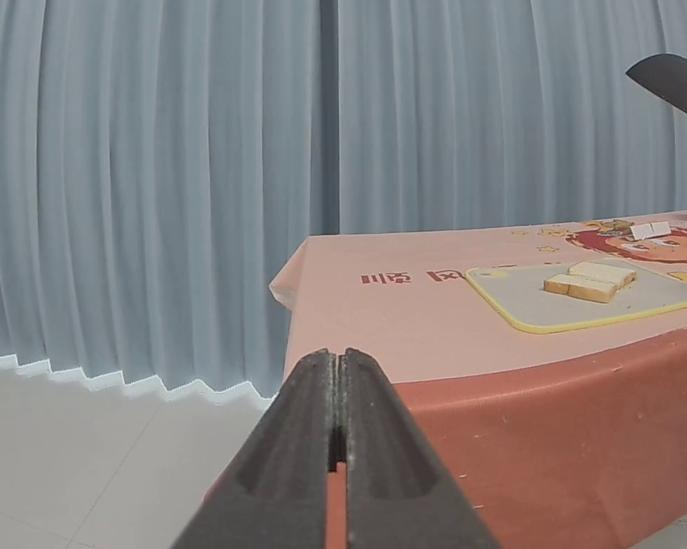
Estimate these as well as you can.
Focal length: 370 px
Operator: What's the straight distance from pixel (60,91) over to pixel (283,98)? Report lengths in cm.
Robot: Somewhere around 93.9 cm.
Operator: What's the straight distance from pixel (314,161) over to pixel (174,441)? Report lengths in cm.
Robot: Somewhere around 109.7 cm.
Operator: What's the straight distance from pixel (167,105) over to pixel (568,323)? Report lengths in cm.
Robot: Somewhere around 136.9 cm.
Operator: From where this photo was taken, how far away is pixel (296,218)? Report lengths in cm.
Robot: 126.9 cm, roughly.
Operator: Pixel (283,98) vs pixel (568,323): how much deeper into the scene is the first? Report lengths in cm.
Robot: 82.5 cm more distance.
